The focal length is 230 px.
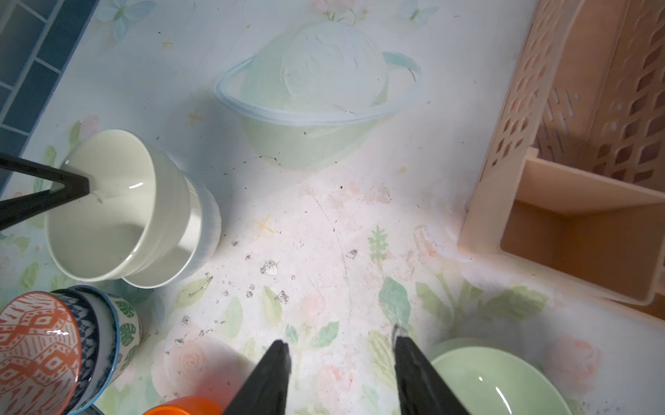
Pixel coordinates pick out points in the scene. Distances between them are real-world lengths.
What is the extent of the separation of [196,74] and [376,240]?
0.34m

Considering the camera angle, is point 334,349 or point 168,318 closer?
point 334,349

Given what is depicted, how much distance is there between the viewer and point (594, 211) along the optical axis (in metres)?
0.19

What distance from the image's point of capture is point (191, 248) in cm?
23.2

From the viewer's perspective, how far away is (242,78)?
0.33 m

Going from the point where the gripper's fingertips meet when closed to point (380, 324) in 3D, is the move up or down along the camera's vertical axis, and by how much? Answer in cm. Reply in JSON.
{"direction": "down", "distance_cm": 6.0}

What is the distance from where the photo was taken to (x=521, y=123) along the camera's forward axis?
193 millimetres

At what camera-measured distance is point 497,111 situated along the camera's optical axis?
10.18 inches

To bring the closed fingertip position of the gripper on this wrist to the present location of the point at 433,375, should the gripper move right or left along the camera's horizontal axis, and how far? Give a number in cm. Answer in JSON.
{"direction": "right", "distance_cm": 3.0}

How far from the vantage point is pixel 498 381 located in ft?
0.72

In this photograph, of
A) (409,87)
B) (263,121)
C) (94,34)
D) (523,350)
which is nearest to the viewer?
(523,350)

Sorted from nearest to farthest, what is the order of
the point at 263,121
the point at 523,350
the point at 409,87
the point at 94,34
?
the point at 523,350 < the point at 409,87 < the point at 263,121 < the point at 94,34

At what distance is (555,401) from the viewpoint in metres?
0.17

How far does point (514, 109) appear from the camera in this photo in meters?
0.22

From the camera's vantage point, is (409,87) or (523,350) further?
(409,87)

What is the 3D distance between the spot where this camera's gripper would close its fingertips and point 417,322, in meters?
0.18

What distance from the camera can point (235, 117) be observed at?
0.32 meters

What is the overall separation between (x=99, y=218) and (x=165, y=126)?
0.594 feet

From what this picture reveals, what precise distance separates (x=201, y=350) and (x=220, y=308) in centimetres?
5.1

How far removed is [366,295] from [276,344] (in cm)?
17.9

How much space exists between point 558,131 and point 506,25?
132 mm

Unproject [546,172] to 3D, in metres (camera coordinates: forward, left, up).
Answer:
(0.162, -0.147, 0.027)

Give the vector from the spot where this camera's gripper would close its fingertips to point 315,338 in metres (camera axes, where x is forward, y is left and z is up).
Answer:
(0.165, 0.021, -0.079)

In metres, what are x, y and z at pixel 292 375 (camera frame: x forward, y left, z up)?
(0.259, 0.046, -0.166)

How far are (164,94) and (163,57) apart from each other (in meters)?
0.06

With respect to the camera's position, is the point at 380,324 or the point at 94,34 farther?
the point at 94,34

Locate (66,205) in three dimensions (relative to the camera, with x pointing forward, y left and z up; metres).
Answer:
(0.194, 0.223, 0.007)
